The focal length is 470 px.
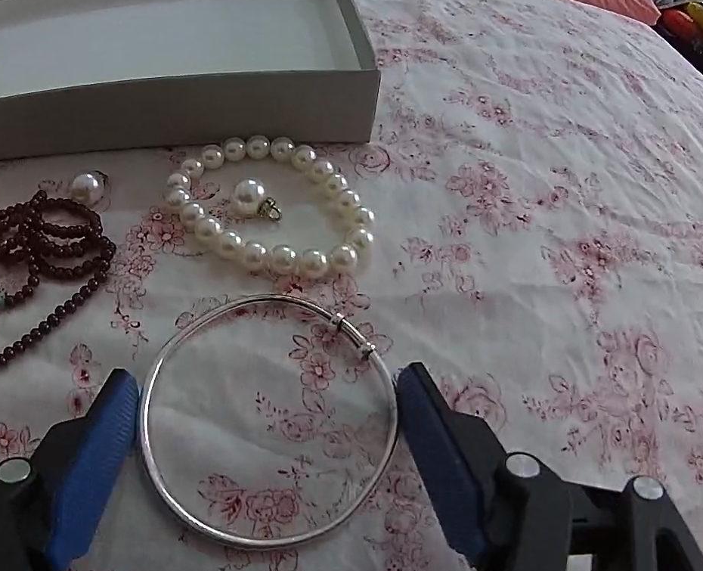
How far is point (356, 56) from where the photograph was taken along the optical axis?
0.20 metres

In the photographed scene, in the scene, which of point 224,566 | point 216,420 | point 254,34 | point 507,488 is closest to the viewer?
point 507,488

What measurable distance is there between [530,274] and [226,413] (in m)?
0.11

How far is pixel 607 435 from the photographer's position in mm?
127

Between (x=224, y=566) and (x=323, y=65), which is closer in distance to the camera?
(x=224, y=566)

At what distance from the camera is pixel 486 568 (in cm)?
6.3

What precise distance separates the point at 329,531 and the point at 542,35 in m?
0.36

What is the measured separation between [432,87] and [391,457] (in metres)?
0.19

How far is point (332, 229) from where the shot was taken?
0.16 meters

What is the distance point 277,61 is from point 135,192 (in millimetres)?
114

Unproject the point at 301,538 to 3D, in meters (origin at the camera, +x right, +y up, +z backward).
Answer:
(-0.010, -0.062, -0.102)

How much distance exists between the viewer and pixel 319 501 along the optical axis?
10.9cm

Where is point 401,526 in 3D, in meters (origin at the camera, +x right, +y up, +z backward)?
(0.015, -0.061, -0.107)

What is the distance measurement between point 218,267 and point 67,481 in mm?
90

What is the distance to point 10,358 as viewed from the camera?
0.11 m

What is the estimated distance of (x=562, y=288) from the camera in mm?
159

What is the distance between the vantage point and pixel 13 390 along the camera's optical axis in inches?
4.31

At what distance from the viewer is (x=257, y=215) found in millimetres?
161

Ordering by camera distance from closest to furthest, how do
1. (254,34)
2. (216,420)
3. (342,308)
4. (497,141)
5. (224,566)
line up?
(224,566)
(216,420)
(342,308)
(497,141)
(254,34)

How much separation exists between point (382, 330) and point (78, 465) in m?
0.09

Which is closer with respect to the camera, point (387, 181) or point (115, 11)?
point (387, 181)

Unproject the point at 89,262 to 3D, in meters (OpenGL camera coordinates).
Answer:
(-0.085, 0.007, -0.136)
